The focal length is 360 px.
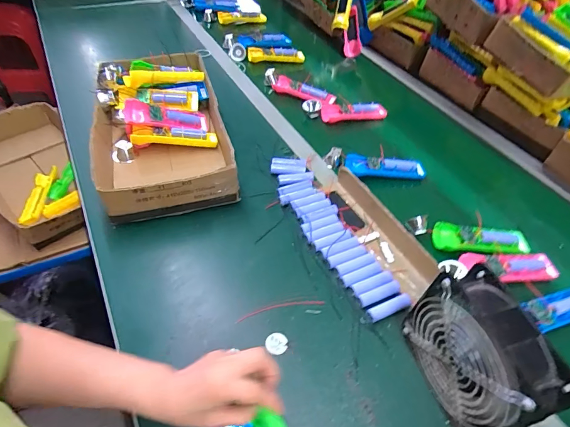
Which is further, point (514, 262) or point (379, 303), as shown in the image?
point (514, 262)

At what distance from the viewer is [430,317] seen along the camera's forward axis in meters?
0.413

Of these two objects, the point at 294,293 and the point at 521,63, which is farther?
the point at 521,63

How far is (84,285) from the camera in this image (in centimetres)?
109.9

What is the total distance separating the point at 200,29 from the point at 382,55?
66.4cm

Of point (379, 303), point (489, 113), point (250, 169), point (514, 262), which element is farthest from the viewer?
point (489, 113)

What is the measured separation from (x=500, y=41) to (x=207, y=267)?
78.2 centimetres

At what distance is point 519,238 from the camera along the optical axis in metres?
0.603

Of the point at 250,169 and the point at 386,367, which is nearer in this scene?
the point at 386,367

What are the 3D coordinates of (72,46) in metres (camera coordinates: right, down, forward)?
(-0.790, -0.623, 1.332)

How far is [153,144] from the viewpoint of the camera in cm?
70.1

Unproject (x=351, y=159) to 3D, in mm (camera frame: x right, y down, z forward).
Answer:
(132, -108, 709)

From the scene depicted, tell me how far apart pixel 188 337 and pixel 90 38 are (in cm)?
132.2

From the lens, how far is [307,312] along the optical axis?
500mm

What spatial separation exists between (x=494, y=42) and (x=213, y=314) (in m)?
0.824

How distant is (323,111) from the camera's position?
0.832 metres

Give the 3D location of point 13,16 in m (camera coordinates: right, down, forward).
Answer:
(-1.359, -0.986, 1.791)

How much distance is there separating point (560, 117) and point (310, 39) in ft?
2.676

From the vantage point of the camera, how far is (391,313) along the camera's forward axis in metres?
0.499

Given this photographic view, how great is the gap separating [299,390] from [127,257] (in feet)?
1.049

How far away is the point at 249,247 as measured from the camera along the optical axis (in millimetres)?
566

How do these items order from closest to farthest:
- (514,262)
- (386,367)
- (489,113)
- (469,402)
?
(469,402)
(386,367)
(514,262)
(489,113)

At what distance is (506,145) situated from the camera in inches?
33.90
